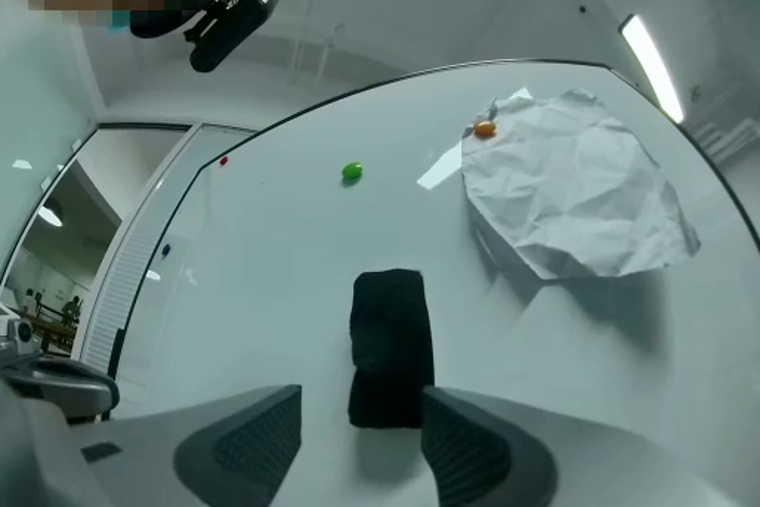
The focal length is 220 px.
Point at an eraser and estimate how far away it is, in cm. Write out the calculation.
Location: (389, 348)
Opposite edges: (391, 269), (391, 427)
Size in the image = 427 - 269 = 158 px
Physical size ~ 10.9 cm
Depth = focal length * physical size / size in the image = 220 * 10.9 / 158 = 15.2 cm
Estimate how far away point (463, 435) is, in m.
0.064
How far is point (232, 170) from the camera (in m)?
0.470
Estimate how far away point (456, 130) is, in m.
0.255
